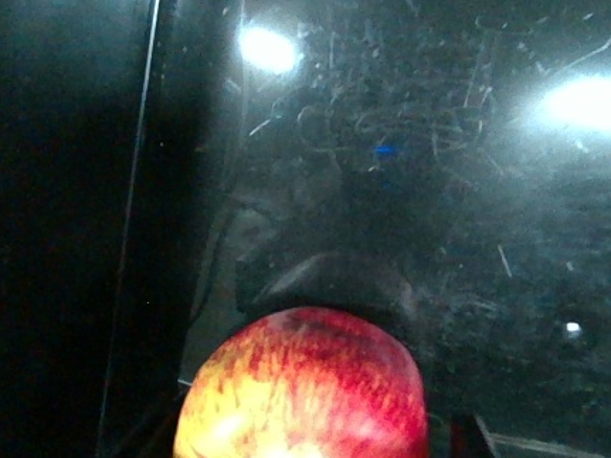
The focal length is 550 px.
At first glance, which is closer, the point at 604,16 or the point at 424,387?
the point at 604,16

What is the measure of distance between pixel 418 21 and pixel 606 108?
0.198 feet

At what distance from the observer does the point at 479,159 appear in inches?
6.46

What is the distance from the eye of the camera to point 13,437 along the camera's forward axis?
0.214 metres

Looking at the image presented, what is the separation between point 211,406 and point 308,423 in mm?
24

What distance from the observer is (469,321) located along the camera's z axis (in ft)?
0.569

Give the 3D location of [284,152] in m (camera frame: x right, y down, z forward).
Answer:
(-0.006, -0.024, 0.175)

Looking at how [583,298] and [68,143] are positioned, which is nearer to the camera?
[583,298]

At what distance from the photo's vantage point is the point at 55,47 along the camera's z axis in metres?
0.183

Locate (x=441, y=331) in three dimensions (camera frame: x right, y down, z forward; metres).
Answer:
(0.045, 0.033, 0.176)

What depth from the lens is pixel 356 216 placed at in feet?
0.572

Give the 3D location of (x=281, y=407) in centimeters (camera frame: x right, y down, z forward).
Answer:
(-0.5, 3.9, 12.0)

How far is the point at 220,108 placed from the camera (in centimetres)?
17.7

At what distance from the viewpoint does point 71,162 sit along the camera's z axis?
18.9 centimetres

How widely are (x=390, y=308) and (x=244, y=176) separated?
6.4cm

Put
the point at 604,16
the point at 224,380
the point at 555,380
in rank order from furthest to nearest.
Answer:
the point at 555,380 → the point at 604,16 → the point at 224,380

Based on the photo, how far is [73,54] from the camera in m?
0.183

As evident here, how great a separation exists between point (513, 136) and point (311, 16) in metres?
0.071

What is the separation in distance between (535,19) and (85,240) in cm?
16.0

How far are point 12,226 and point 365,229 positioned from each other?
0.123 meters

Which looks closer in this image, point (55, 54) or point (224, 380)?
point (224, 380)

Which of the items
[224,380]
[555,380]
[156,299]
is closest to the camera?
[224,380]

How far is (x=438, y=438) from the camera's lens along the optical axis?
0.601 feet
